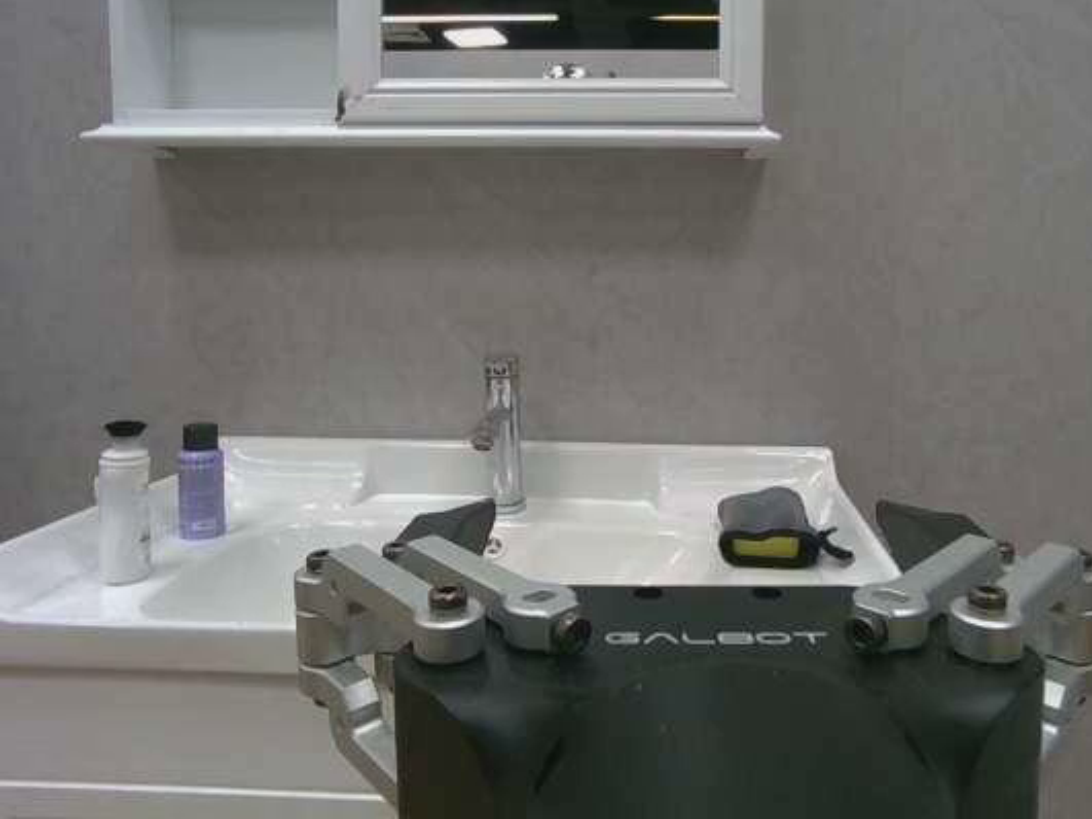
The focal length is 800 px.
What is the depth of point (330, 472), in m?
0.998
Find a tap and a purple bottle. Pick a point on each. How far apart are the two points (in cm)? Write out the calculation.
Tap: at (496, 437), depth ≈ 85.7 cm
Purple bottle: at (198, 459), depth ≈ 83.4 cm
Gap in the image plane ≈ 31.0 cm
Depth gap = 85.7 - 83.4 = 2.3 cm
Straight-line distance = √(gap in the image plane² + depth gap²) = √(31.0² + 2.3²) = 31.1 cm
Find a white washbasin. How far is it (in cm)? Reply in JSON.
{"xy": [624, 515], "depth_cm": 95.6}
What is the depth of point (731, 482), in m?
0.977
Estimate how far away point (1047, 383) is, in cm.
100.0
